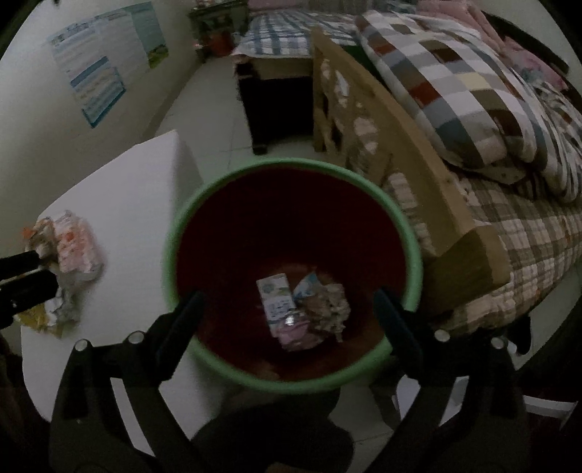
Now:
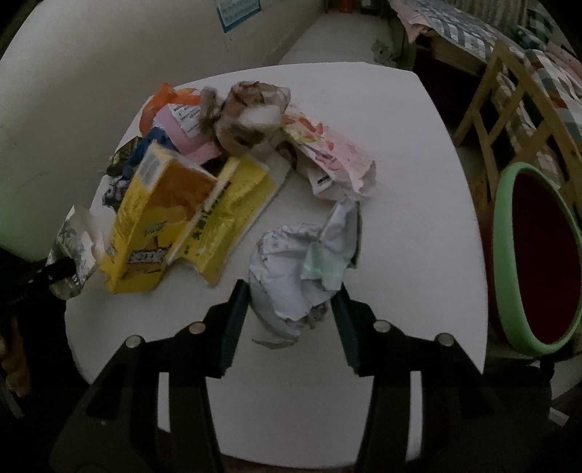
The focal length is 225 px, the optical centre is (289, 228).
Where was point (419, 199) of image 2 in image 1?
[128, 260]
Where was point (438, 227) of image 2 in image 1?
[136, 278]
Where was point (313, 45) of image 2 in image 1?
[184, 105]
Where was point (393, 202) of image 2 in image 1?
[114, 269]
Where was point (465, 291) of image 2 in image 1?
hidden
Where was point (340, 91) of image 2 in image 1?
[110, 188]
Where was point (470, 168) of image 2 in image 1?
hidden
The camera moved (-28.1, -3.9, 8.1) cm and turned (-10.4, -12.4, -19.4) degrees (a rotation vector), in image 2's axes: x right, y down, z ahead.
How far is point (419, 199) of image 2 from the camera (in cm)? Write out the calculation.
Match in image 1: (128, 260)
Lens distortion: too large to triangulate
Depth ≈ 19.4 cm
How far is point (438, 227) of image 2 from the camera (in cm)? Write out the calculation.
Match in image 1: (136, 278)
Lens distortion: too large to triangulate
Depth ≈ 18.1 cm
